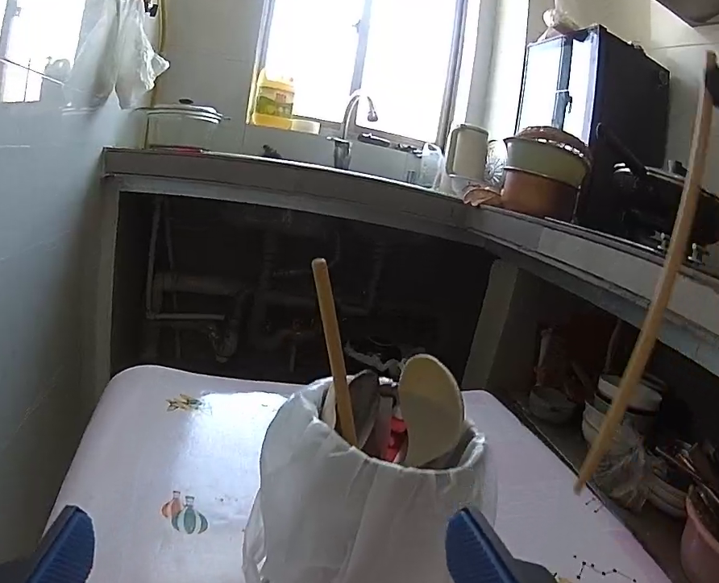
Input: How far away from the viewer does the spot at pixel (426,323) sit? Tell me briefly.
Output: Close to 167 cm.
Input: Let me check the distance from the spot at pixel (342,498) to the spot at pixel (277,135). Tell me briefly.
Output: Around 162 cm.
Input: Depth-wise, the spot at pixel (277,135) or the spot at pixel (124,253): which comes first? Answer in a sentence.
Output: It's the spot at pixel (124,253).
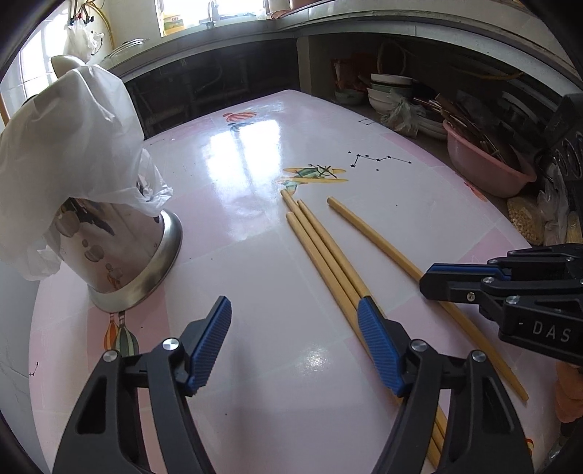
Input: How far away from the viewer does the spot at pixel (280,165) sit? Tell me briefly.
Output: Close to 24 cm.
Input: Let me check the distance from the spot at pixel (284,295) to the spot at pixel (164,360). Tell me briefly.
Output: Around 9 cm.
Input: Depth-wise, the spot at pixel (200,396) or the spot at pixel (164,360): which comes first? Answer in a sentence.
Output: It's the spot at pixel (164,360).
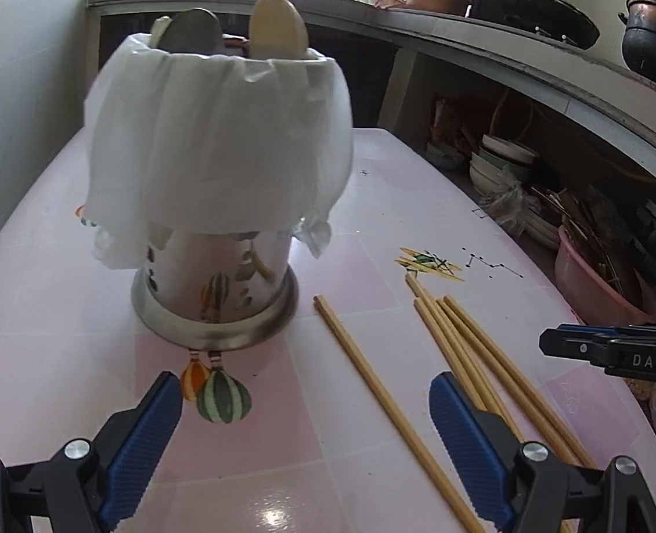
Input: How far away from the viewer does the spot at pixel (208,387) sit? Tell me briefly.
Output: Close to 19 cm.
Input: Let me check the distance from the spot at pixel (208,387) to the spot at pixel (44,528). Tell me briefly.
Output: Around 12 cm.
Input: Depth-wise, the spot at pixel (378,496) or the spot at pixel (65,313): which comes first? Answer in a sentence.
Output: It's the spot at pixel (378,496).
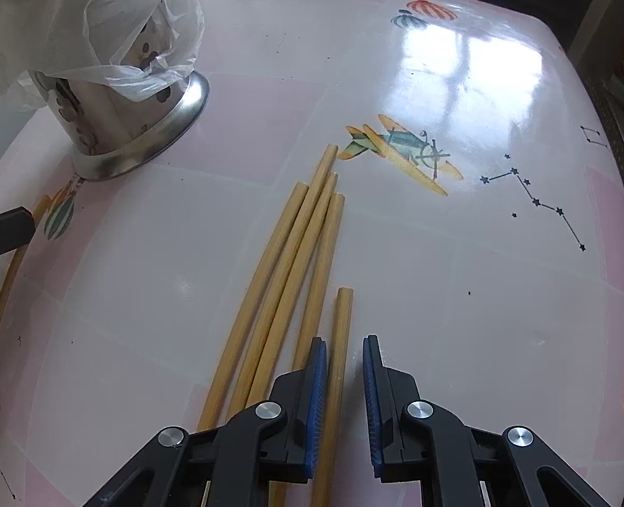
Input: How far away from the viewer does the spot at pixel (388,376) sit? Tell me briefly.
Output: Close to 9 cm.
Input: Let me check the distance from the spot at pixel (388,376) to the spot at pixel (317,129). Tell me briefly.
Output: Around 15 cm.
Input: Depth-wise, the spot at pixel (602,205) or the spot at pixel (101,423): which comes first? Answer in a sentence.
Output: It's the spot at pixel (101,423).
